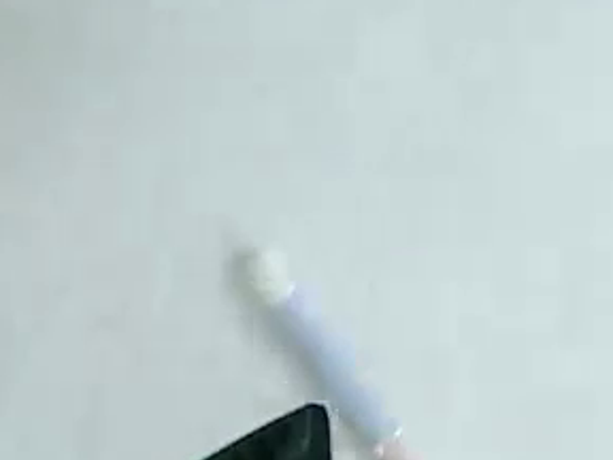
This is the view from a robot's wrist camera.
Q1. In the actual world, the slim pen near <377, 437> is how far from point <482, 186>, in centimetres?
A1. They're about 9.0 centimetres apart.

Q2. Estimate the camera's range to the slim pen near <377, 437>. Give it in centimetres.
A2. It's roughly 28.7 centimetres from the lens.

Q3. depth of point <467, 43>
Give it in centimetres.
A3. Roughly 32.3 centimetres.

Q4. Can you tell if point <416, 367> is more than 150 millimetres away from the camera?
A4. yes

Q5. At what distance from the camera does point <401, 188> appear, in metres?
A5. 0.304 metres or so.

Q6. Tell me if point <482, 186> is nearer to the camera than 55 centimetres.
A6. yes

